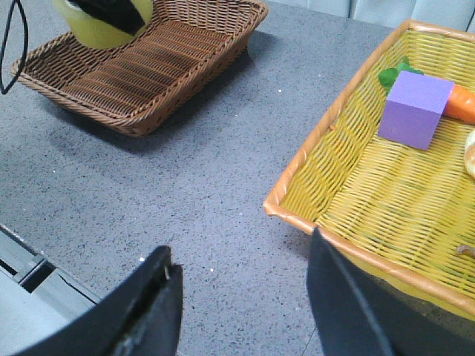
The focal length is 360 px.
Aligning the TCP with the carrot requires a shift to the right.
Before approaching the tape, the arm must first move 16.6 cm to the left and 7.7 cm up.
The approach depth from the fingertips to the carrot is about 34.9 cm.
